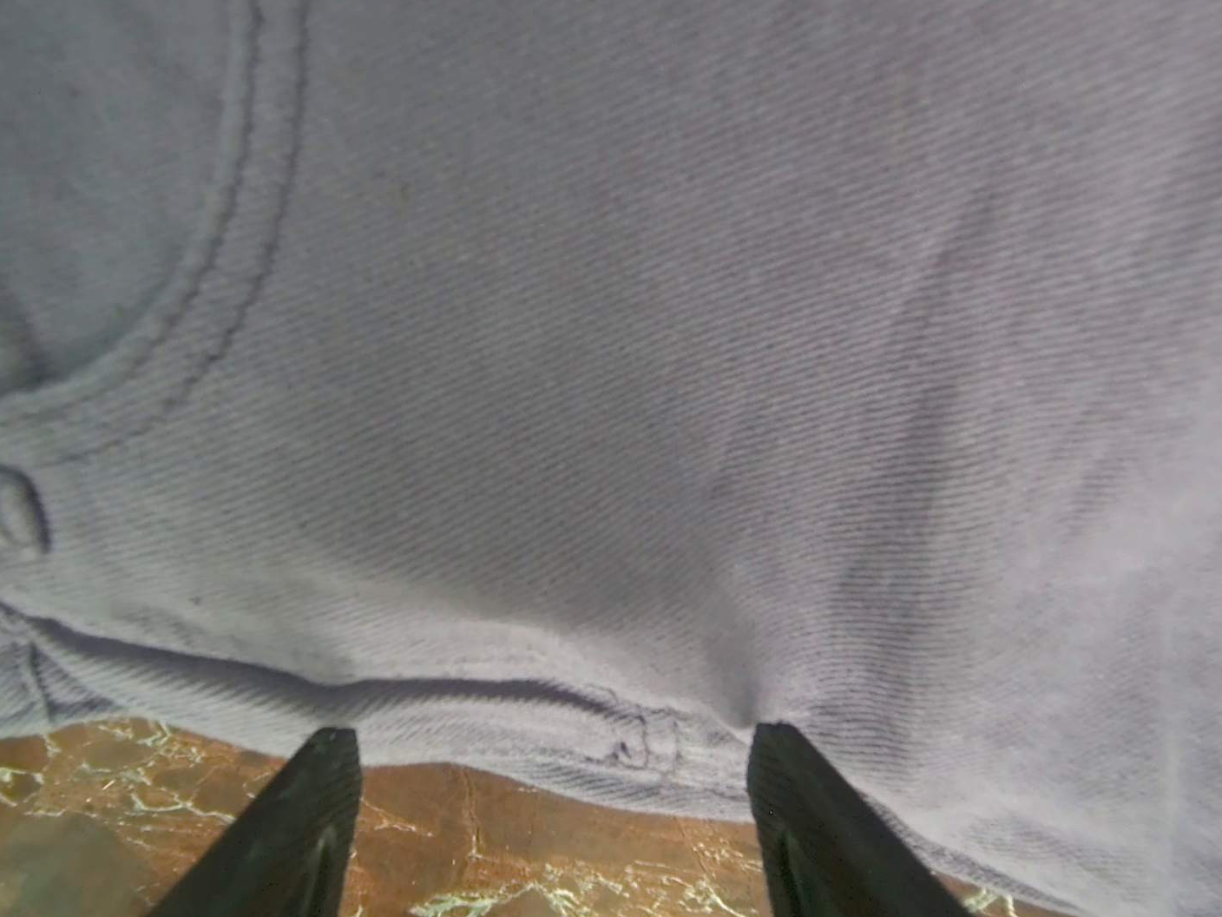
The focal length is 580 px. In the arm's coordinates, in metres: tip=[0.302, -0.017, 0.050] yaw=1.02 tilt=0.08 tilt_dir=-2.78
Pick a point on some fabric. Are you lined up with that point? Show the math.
Fabric: at (545, 339)
Going straight down, the gripper lands at: (559, 627)
Gap right in the picture: about -0.003 m
Gap up in the picture: about 0.056 m
Picture right, in the arm's axes = (cos(yaw), sin(yaw)) = (cos(1.02), sin(1.02)) = (0.523, 0.852)
Picture up, in the arm's axes = (-sin(yaw), cos(yaw)) = (-0.852, 0.523)
Move = gap right * picture right + gap up * picture up = -0.003 * (0.523, 0.852) + 0.056 * (-0.852, 0.523) = (-0.049, 0.027) m
New position = tip + move = (0.302, -0.017) + (-0.049, 0.027) = (0.253, 0.010) m
Length of the move = sqrt((-0.049)^2 + 0.027^2) = 0.056 m
Lined up (within 0.02 m)? 0.056 >= 0.02, so no
